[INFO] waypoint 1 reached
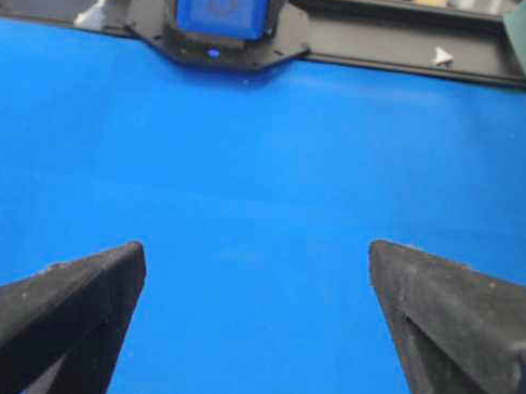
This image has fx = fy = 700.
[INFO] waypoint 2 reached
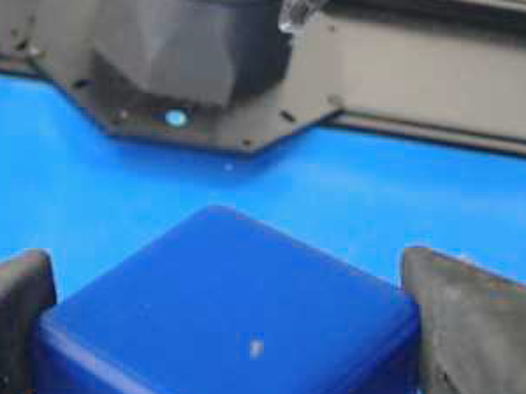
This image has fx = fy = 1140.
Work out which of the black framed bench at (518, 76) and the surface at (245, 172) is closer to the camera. the surface at (245, 172)
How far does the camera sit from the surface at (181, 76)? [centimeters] about 67.5 centimetres
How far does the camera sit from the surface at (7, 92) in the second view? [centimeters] about 68.4 centimetres
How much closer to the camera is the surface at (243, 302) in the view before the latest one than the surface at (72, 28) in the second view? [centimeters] 22.3 centimetres
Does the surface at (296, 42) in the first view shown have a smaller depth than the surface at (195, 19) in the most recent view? no
